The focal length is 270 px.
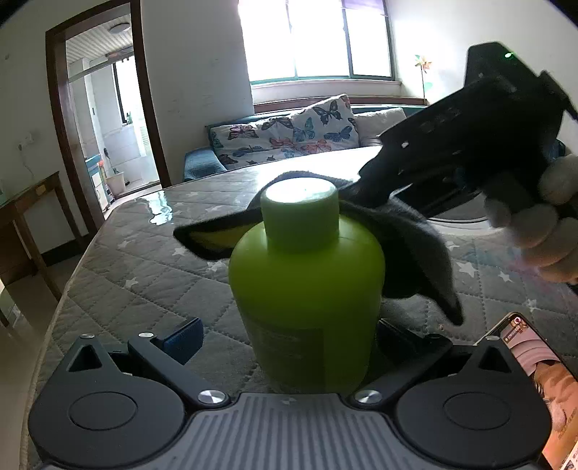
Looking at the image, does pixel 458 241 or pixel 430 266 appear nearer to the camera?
pixel 430 266

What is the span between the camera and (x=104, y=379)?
5.9 centimetres

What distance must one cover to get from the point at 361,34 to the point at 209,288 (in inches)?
134.89

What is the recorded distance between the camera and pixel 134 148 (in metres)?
3.26

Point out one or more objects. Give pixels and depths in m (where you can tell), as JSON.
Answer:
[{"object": "phone", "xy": [534, 361]}, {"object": "grey star-patterned quilted cover", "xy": [144, 282], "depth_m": 0.261}, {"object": "doorway", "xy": [105, 126], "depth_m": 2.995}, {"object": "lime-green bottle", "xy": [307, 289], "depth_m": 0.090}, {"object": "cloth", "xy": [412, 253], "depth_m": 0.117}]

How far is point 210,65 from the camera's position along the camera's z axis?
1.53 metres

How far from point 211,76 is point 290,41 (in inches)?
48.30

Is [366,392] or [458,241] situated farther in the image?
[458,241]

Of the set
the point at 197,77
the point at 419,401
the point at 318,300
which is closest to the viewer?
the point at 419,401

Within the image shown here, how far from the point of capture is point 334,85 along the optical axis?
2436 millimetres

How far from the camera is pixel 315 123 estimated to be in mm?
1775

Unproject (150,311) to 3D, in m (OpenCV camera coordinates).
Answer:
(-0.129, 0.050, 0.221)

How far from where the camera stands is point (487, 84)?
7.5cm

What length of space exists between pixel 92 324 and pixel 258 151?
1.67 meters

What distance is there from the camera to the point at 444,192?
14.1cm

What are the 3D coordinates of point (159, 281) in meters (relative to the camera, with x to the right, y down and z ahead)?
(-0.138, 0.025, 0.260)

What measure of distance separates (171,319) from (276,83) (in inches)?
106.97

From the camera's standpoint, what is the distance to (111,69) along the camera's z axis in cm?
259.0
